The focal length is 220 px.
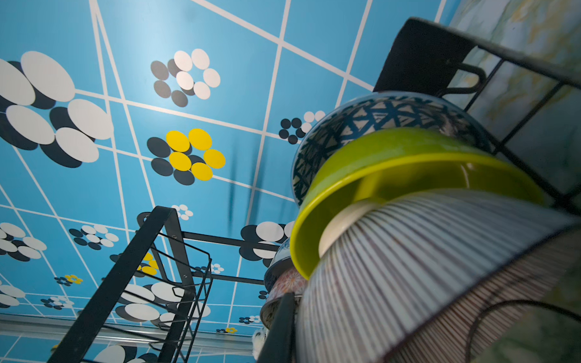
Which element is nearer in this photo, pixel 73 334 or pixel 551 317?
pixel 551 317

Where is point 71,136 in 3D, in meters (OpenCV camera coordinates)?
(-0.320, -0.061, 0.326)

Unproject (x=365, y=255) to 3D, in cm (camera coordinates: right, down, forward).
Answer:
(2.2, 2.0, 6.2)

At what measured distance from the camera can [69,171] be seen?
1.193ft

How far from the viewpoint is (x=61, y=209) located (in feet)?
1.365

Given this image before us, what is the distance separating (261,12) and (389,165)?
0.233 m

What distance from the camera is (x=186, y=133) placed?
31.3cm

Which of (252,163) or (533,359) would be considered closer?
(533,359)

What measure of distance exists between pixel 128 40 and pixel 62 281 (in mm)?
628

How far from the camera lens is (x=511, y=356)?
0.338 feet

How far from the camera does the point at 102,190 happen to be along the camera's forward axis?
0.385 meters

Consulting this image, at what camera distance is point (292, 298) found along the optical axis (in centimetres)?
9.1

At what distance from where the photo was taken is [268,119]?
0.295 meters

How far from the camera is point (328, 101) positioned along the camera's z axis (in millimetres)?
277

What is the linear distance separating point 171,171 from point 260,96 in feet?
0.633

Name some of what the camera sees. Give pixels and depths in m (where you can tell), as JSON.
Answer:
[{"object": "lime green bowl", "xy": [394, 152]}, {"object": "blue-and-white patterned bowl", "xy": [377, 116], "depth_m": 0.112}]

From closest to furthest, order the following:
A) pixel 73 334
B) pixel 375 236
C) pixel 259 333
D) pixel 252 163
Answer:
pixel 375 236, pixel 73 334, pixel 252 163, pixel 259 333

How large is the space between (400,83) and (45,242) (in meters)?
0.703
